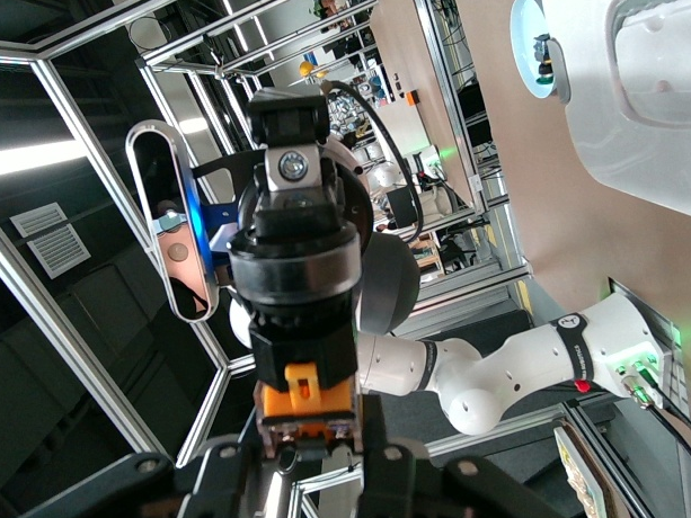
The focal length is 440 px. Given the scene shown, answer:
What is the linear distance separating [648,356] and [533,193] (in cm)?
52.6

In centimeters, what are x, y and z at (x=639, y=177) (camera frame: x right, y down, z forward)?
(24.4, -6.8, 35.5)

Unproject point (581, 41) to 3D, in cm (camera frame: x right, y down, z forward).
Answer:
(20.5, -19.0, 37.3)

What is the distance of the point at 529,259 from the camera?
4.708 feet

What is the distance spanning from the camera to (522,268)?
59.08 inches

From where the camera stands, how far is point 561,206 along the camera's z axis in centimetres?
98.6

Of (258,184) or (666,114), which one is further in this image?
(666,114)

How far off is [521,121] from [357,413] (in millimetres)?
1087

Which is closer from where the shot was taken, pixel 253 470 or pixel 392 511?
pixel 392 511

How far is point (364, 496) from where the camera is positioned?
9.3 cm

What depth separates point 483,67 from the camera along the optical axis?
1198 mm

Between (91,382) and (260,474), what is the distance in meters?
1.08

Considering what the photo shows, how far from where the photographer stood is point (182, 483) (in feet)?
0.36

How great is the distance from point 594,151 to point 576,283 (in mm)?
744

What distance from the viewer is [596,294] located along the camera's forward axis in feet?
3.13

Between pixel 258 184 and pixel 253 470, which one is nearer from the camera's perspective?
pixel 253 470

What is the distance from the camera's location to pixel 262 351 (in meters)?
0.12
